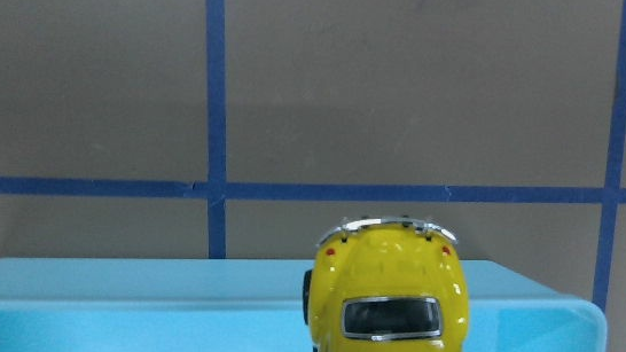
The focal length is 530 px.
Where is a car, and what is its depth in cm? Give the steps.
Location: (385, 290)
Opposite edges: (314, 349), (461, 349)
Span in pixels = 461 - 314 = 147 px
Real span ≈ 4.0 cm
Distance from the camera = focal length · real span / span in pixels = 530 · 4.0 / 147 = 14.4 cm
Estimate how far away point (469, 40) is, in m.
0.308
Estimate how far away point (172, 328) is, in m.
0.318
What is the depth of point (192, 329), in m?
0.319
